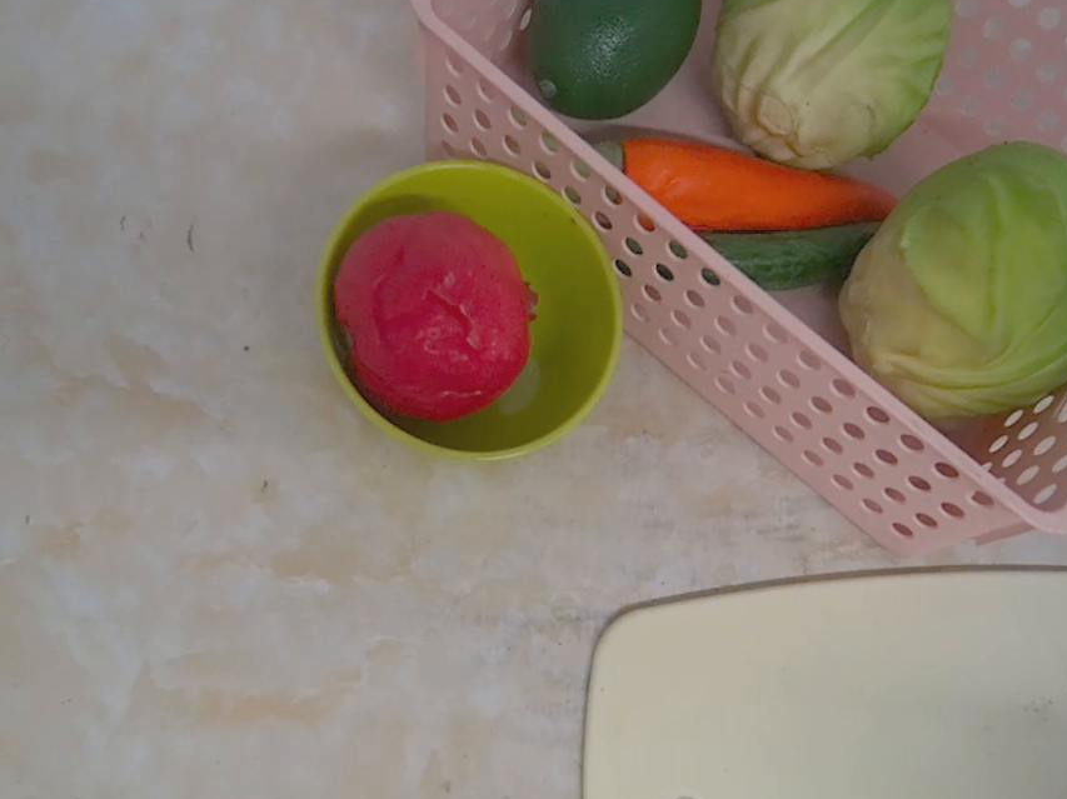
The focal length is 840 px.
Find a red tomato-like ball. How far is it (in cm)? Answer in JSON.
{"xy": [428, 285], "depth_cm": 27.8}
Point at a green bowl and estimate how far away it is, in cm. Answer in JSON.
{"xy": [578, 326], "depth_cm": 32.2}
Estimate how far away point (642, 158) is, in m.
0.343
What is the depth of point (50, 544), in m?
0.307
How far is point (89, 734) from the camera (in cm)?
29.3
